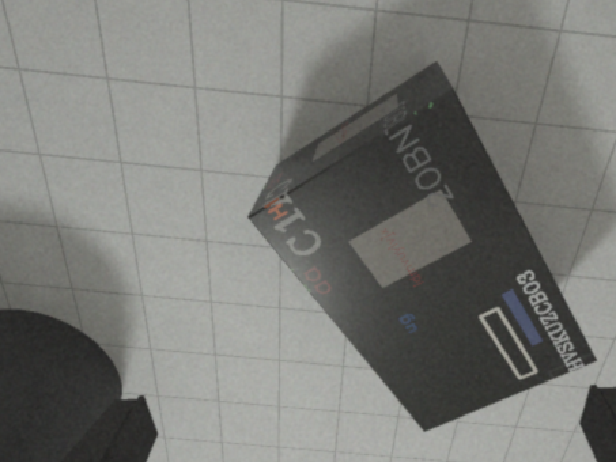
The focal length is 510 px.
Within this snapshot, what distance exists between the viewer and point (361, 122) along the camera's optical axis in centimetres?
19.0

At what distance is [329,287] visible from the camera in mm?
186

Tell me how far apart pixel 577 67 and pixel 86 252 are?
0.767 feet

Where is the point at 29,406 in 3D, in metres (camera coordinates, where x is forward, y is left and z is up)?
(0.238, 0.123, -0.080)

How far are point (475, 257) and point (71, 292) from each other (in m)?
0.20

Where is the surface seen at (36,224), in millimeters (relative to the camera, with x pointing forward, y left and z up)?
(257, 126, 2)

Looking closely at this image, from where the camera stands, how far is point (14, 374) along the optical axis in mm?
246

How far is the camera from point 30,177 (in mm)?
246

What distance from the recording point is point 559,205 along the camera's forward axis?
21.7 cm

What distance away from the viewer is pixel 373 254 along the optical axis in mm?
178

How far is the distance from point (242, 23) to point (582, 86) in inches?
5.30

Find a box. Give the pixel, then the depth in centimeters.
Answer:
[422,254], 17.5 centimeters

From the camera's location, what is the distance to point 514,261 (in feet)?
0.56

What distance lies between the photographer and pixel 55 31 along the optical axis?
216 mm
